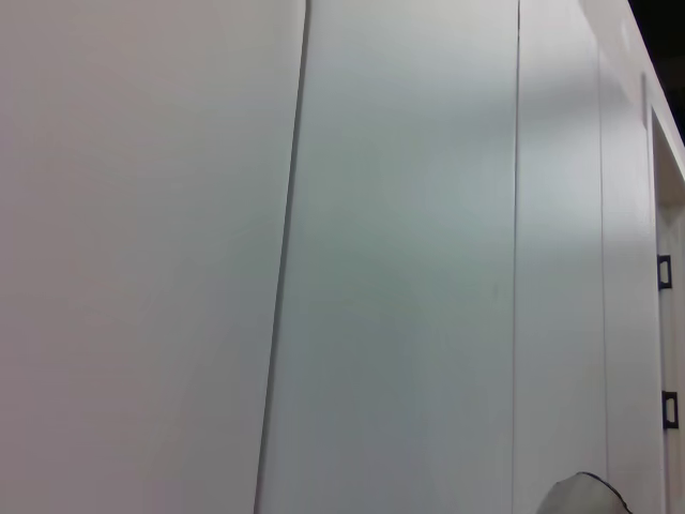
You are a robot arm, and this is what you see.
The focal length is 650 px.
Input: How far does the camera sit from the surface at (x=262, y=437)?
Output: About 365 mm
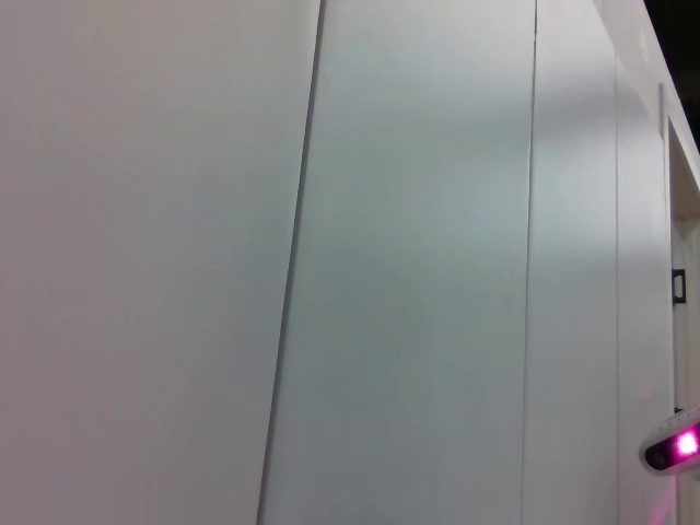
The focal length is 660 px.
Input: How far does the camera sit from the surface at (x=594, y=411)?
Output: About 894 mm
